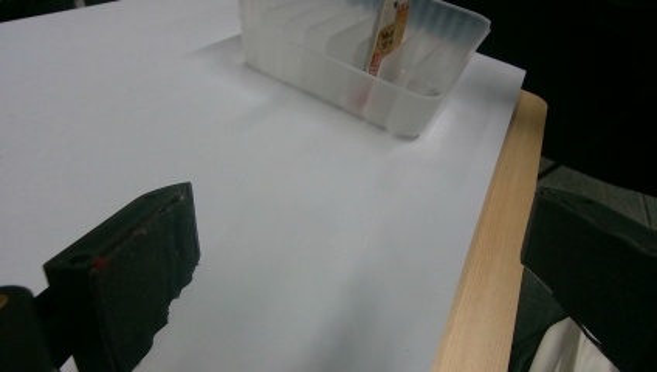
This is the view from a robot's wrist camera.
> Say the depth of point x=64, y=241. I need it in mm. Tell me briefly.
Looks like 193 mm.
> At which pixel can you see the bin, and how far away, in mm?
x=364, y=70, 312 mm
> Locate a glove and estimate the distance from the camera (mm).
This image doesn't seem to have a glove in it.
